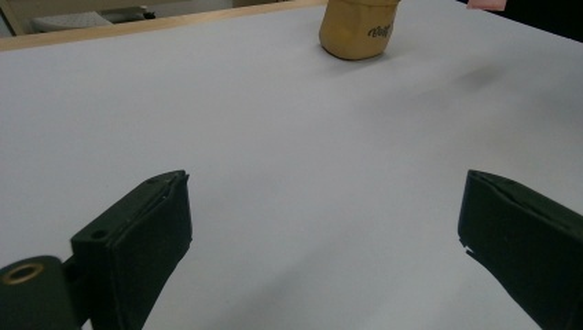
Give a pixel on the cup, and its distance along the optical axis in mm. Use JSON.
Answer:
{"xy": [358, 28], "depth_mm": 314}

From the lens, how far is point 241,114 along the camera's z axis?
249 millimetres

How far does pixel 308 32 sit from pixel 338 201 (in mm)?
288

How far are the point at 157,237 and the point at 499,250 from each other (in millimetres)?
88

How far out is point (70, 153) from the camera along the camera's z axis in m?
0.199

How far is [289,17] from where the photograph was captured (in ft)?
1.421

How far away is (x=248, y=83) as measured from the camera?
0.287m

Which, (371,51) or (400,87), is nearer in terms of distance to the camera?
(400,87)

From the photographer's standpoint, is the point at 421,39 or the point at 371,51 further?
the point at 421,39

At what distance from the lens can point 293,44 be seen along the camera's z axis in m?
0.363

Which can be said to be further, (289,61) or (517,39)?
(517,39)

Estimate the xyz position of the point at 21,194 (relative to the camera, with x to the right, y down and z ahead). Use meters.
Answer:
(-0.156, 0.018, 0.172)

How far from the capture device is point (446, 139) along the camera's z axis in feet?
0.817

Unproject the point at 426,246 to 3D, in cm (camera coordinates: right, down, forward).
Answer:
(7.9, 4.8, 17.2)

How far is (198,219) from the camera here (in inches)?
6.75

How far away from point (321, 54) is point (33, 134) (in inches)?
11.02

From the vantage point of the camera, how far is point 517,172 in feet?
0.746
